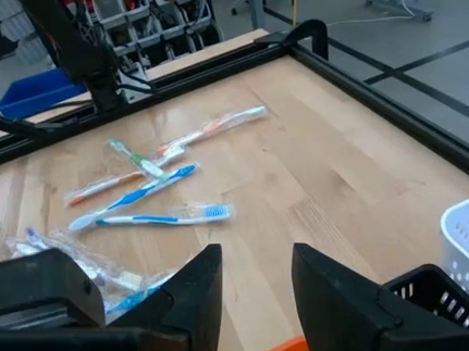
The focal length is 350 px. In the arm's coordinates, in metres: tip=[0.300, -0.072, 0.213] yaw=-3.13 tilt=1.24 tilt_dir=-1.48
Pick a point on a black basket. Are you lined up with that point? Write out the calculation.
Black basket: at (423, 286)
Spot straight below the gripper: below the picture
Error right in the picture ~ 0.106 m
Error up in the picture ~ 0.087 m
Picture right, in the arm's axes = (cos(yaw), sin(yaw)) = (cos(-3.13), sin(-3.13)) = (-1.000, -0.012)
Picture up, in the arm's axes = (-sin(yaw), cos(yaw)) = (0.012, -1.000)
Move = error right * picture right + error up * picture up = 0.106 * (-1.000, -0.012) + 0.087 * (0.012, -1.000) = (-0.105, -0.088) m
Target = tip + move = (0.300, -0.072) + (-0.105, -0.088) = (0.195, -0.160) m
Length of the move = sqrt((-0.105)**2 + (-0.088)**2) = 0.137 m
Lined up (within 0.02 m)? 0.137 >= 0.02, so no
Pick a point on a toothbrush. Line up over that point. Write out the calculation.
Toothbrush: at (156, 185)
Spot straight below the gripper: below the picture
Error right in the picture ~ -0.149 m
Error up in the picture ~ 0.311 m
Picture right, in the arm's axes = (cos(yaw), sin(yaw)) = (cos(-3.13), sin(-3.13)) = (-1.000, -0.012)
Picture up, in the arm's axes = (-sin(yaw), cos(yaw)) = (0.012, -1.000)
Move = error right * picture right + error up * picture up = -0.149 * (-1.000, -0.012) + 0.311 * (0.012, -1.000) = (0.153, -0.309) m
Target = tip + move = (0.300, -0.072) + (0.153, -0.309) = (0.453, -0.381) m
Length of the move = sqrt(0.153**2 + (-0.309)**2) = 0.345 m
Lined up already (within 0.02 m)? 0.345 >= 0.02, so no
